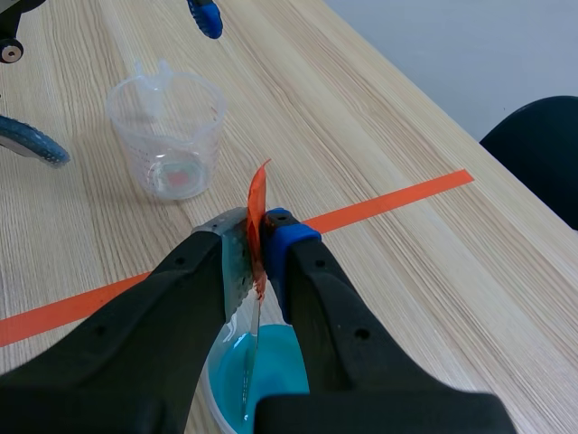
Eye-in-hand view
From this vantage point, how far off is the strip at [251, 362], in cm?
About 24.8 centimetres.

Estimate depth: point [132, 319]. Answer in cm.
About 6.6 centimetres.

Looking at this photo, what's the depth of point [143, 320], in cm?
About 6.7 centimetres.

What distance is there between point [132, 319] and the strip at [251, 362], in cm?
About 20.0 centimetres.

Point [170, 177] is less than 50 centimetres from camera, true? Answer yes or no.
Yes.

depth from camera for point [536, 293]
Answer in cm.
About 34.2 centimetres.

